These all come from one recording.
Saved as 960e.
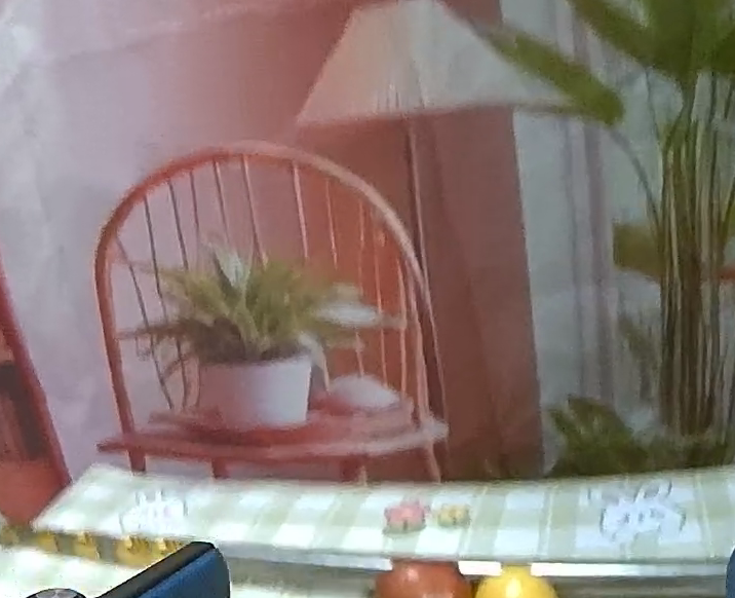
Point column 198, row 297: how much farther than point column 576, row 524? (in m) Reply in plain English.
The camera's distance to point column 198, row 297 is greater than its distance to point column 576, row 524 by 0.302 m.
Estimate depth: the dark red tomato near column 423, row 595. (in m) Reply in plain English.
Judging by eye, the dark red tomato near column 423, row 595 is 0.489 m from the camera.
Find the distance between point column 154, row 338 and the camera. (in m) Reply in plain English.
The camera depth at point column 154, row 338 is 0.943 m.
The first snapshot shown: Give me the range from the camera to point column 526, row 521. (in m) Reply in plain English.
In camera coordinates, point column 526, row 521 has a depth of 0.632 m.
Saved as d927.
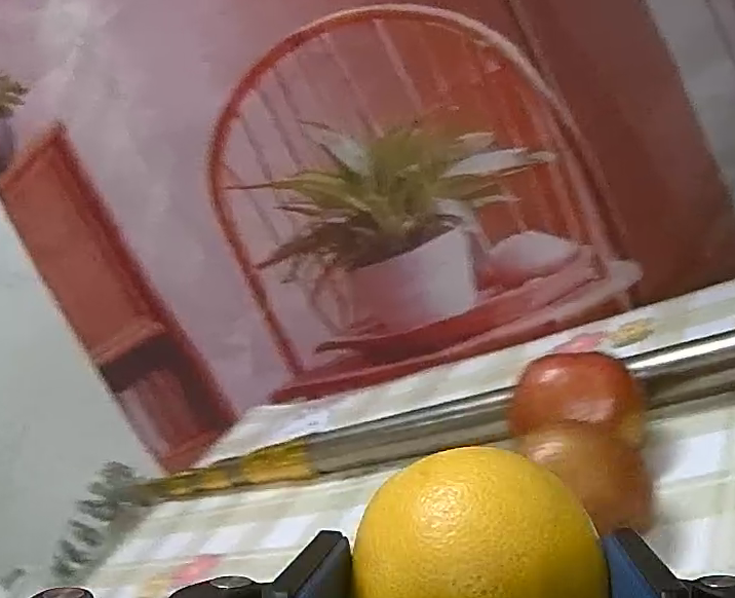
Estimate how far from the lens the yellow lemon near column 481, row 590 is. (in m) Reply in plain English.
The distance from the camera to the yellow lemon near column 481, row 590 comes out to 0.111 m.
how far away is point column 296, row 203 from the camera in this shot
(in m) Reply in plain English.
Seen from the camera, point column 296, row 203 lies at a depth of 0.848 m.
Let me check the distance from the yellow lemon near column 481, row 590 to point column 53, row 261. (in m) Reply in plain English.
The yellow lemon near column 481, row 590 and point column 53, row 261 are 1.030 m apart.
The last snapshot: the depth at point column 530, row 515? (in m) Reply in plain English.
The distance between the lens and point column 530, row 515 is 0.117 m.
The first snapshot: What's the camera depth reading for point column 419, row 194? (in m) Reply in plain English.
Point column 419, row 194 has a depth from the camera of 0.827 m.
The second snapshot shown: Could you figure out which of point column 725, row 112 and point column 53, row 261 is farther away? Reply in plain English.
Between point column 725, row 112 and point column 53, row 261, the object deeper in the scene is point column 53, row 261.
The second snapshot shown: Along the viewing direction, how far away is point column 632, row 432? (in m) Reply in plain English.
The photo places point column 632, row 432 at a depth of 0.336 m.
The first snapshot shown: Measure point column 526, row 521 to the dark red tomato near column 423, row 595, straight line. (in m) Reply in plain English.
The straight-line distance between point column 526, row 521 and the dark red tomato near column 423, row 595 is 0.175 m.
